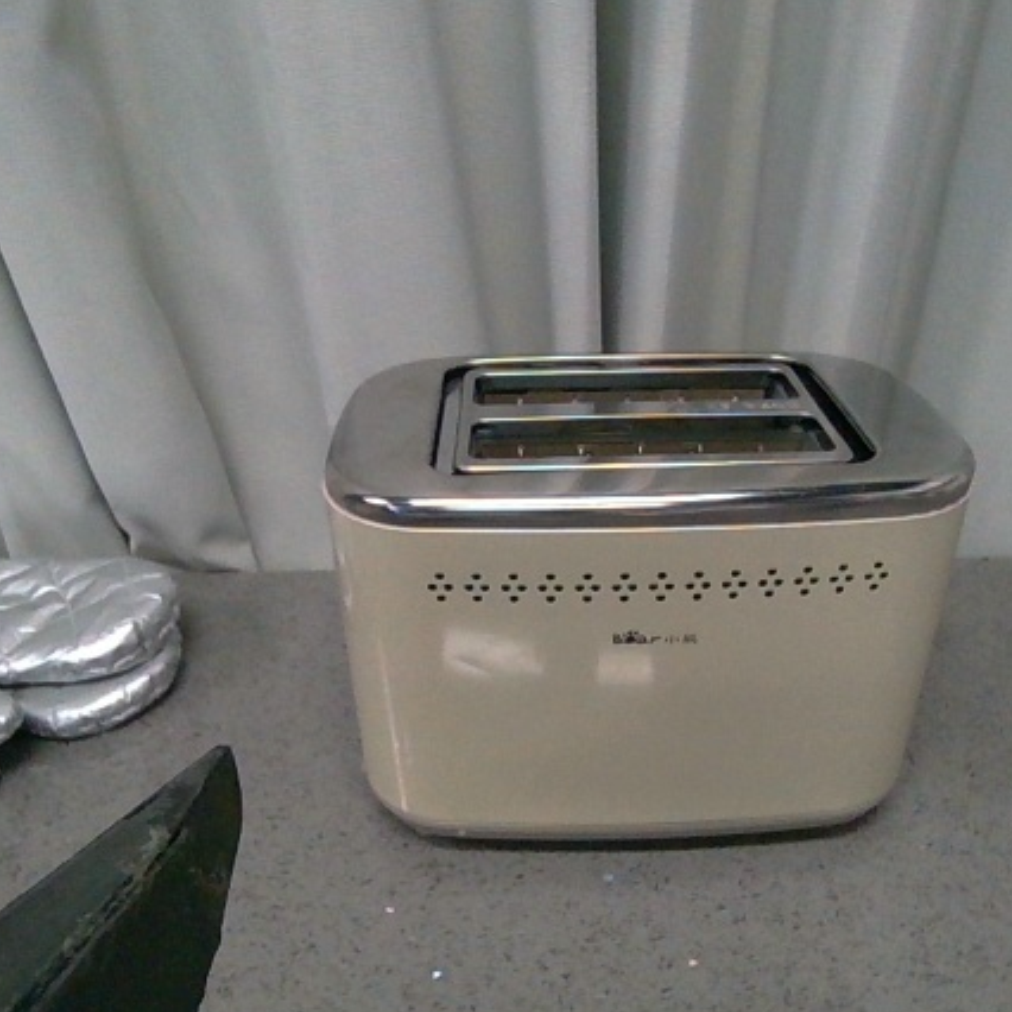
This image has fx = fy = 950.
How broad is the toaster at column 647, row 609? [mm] 234
